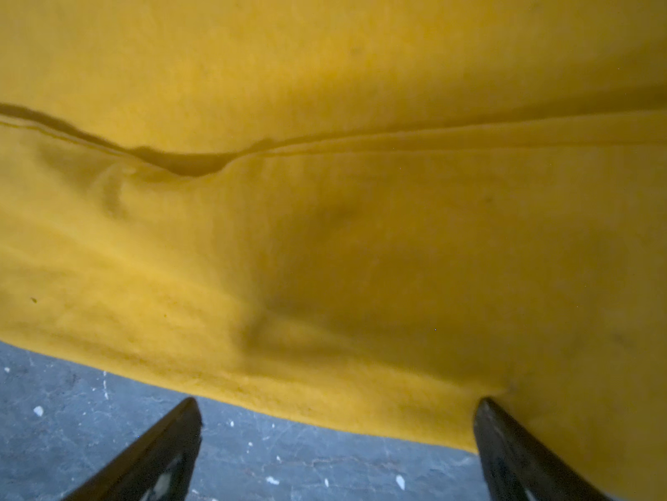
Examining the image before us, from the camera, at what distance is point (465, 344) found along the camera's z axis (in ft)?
0.285

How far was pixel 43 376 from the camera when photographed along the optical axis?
0.155 m

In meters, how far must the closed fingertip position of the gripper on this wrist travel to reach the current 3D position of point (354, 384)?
0.008

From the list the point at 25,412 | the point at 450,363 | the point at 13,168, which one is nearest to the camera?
the point at 450,363

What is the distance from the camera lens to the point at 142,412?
14.0 cm

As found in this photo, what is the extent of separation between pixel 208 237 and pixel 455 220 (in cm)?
8.3

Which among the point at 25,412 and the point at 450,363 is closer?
the point at 450,363

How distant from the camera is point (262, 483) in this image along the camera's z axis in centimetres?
13.1

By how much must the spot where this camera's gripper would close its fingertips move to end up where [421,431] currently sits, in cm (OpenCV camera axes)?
(2.6, 0.8, 0.2)

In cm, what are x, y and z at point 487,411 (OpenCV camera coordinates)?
(4.8, 4.6, 8.5)

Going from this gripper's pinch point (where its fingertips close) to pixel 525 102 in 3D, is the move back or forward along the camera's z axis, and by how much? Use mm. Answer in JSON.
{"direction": "back", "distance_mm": 23}

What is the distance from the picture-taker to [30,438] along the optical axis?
0.175m

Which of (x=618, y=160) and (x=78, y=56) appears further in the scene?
(x=78, y=56)

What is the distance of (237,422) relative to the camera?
126 millimetres

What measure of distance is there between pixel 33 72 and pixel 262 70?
0.293ft

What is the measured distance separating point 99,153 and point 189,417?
0.307ft

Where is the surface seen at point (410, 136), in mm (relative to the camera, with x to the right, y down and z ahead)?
(23, -31, 81)

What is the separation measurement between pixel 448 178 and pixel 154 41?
100 mm

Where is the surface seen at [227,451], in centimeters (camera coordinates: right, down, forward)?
(-4.9, 8.7, 13.2)

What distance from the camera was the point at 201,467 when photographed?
0.458 ft

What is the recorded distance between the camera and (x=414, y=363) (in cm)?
9.2

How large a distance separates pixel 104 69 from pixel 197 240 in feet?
0.201

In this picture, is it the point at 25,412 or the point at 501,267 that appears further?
the point at 25,412

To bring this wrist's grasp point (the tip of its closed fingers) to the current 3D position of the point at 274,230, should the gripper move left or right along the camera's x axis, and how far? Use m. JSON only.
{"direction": "left", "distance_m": 0.025}

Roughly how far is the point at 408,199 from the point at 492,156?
26 mm

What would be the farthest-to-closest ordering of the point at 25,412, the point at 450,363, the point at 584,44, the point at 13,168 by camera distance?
the point at 25,412, the point at 13,168, the point at 450,363, the point at 584,44

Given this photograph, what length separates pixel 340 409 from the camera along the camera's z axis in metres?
0.104
